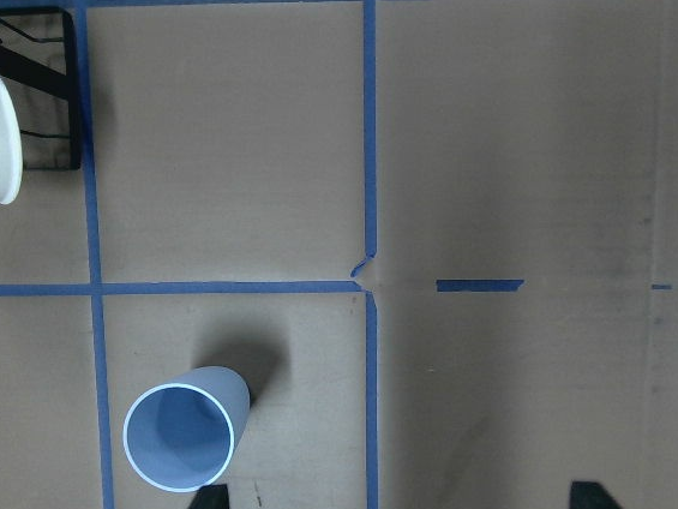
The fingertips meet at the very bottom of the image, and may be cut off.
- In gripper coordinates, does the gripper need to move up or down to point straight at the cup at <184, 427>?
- Down
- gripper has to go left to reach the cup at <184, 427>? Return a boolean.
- True
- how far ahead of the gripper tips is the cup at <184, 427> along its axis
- 297 mm
